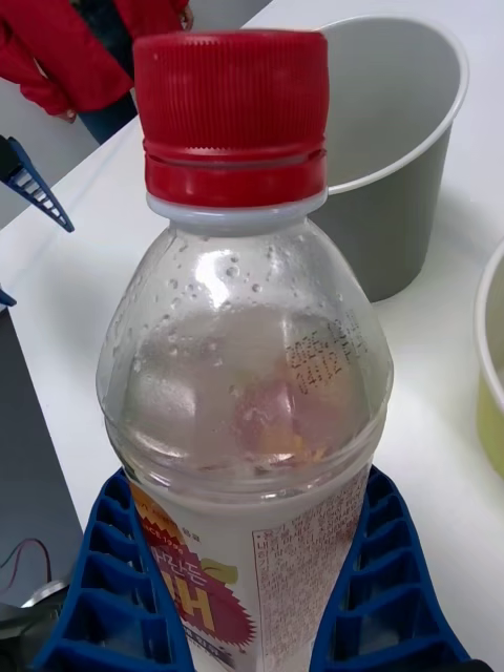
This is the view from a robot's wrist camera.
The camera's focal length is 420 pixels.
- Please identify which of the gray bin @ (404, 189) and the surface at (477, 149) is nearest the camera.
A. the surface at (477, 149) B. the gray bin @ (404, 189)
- B.
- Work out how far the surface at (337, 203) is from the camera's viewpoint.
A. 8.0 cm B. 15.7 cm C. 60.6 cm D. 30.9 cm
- D.
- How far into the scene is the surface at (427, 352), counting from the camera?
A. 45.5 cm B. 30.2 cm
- A.
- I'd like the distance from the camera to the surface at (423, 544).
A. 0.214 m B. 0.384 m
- B.
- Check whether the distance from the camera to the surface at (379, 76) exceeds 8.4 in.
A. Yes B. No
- A.
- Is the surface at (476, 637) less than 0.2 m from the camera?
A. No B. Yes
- A.
